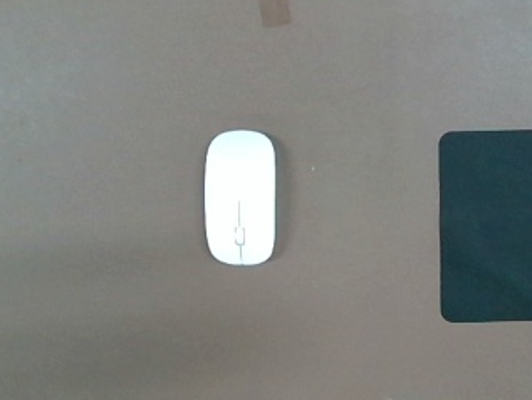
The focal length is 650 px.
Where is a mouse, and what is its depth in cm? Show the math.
Location: (242, 170)
Edges: (240, 130), (240, 264)
Apparent size = 264 - 130 = 134 px
Actual size ~ 11.2 cm
Distance = focal length * actual size / apparent size = 650 * 11.2 / 134 = 54.3 cm
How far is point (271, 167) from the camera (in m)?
0.536
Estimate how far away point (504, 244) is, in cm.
54.7
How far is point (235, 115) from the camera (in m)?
0.545
